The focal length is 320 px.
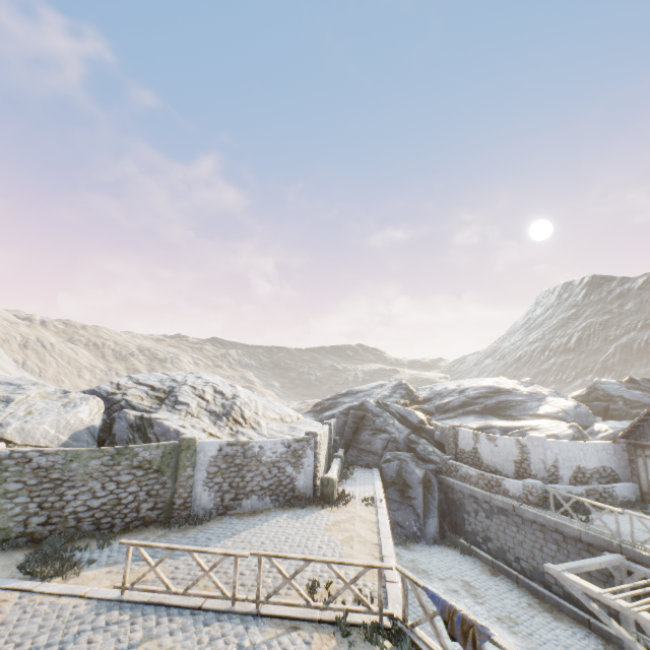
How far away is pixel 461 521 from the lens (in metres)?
19.0

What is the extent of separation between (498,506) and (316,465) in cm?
990

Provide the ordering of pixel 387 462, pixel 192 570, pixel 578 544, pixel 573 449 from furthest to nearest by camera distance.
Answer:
pixel 387 462 > pixel 573 449 > pixel 578 544 > pixel 192 570

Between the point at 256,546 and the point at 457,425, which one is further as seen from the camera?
the point at 457,425

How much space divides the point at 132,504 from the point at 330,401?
25303mm

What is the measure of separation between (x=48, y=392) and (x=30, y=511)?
7107 mm

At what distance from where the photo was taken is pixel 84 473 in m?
11.8

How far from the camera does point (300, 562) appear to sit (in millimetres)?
10047

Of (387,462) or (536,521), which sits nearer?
(536,521)

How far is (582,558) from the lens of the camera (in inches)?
511

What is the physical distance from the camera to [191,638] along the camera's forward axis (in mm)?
6875

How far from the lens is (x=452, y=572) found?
15875 mm

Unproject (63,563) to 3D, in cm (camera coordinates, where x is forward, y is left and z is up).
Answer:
(931, 749, -682)

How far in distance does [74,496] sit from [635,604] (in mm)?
17483

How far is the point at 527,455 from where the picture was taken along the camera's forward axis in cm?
1689

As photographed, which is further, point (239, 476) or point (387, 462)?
point (387, 462)

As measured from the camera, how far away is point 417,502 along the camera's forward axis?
2017 centimetres

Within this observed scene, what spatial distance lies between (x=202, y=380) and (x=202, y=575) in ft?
65.1

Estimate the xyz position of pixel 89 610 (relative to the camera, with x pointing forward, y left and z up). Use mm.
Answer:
(7656, 5539, -6735)

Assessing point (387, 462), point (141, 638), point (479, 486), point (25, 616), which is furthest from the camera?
point (387, 462)

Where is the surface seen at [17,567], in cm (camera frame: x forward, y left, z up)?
(917, 867, -684)

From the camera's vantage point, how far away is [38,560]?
9.62m

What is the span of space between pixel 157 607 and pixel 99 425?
1058 cm
